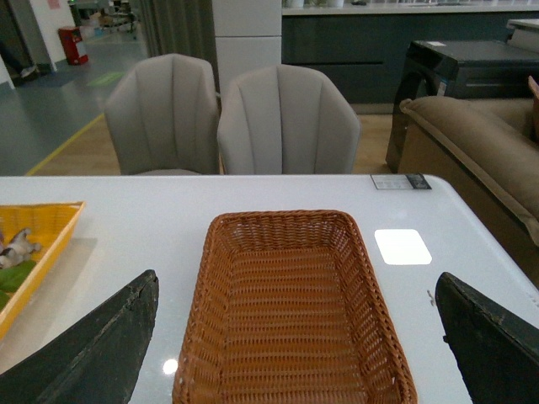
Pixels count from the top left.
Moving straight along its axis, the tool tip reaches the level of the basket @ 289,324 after 24.4 cm.
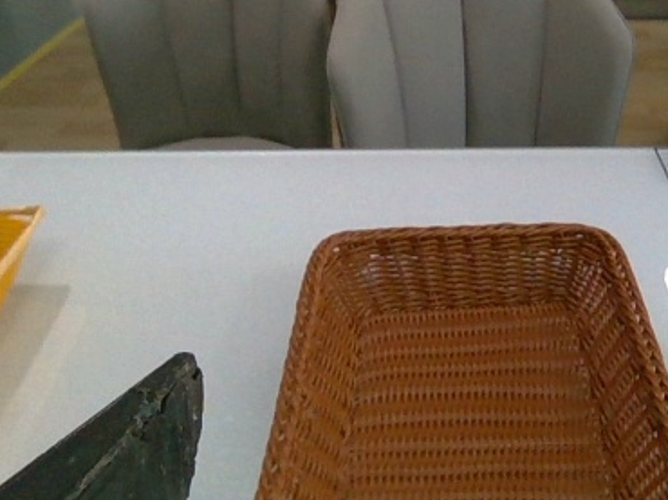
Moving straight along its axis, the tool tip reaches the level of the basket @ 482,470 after 24.4 cm.
